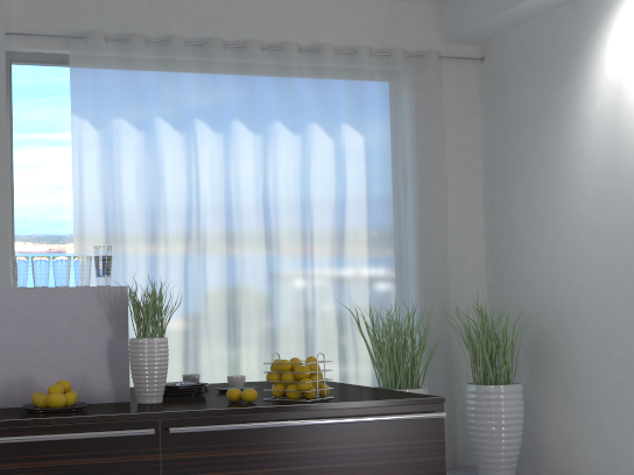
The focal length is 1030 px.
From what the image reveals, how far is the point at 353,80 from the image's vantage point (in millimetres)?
7669

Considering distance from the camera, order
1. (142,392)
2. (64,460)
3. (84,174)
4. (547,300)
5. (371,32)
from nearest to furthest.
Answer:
(64,460) → (142,392) → (84,174) → (547,300) → (371,32)

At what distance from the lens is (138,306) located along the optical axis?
3824 mm

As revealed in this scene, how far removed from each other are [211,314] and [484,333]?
189 centimetres

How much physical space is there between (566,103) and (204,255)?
2641 mm

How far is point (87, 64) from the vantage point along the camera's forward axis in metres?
6.91

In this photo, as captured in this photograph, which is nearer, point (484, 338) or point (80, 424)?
point (80, 424)

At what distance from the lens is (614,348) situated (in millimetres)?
6674

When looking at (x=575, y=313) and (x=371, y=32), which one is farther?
(x=371, y=32)

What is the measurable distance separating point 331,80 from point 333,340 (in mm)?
1872

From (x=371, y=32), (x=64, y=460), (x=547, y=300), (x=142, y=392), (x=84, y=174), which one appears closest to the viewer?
(x=64, y=460)

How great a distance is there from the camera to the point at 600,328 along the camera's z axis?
6801 millimetres

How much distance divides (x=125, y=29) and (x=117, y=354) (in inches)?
148

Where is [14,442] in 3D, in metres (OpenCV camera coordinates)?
(-0.98, 0.67, 3.27)

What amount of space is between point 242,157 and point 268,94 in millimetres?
505

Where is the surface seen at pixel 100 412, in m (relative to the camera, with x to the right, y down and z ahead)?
(-0.74, 0.60, 3.48)

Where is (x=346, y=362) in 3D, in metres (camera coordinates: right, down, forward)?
(0.21, 0.90, 7.49)

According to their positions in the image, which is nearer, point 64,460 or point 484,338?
point 64,460

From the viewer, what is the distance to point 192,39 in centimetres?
725

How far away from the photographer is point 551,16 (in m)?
7.30

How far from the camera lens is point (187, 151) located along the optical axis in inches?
280

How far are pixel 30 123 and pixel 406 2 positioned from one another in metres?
2.98

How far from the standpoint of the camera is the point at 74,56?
691cm
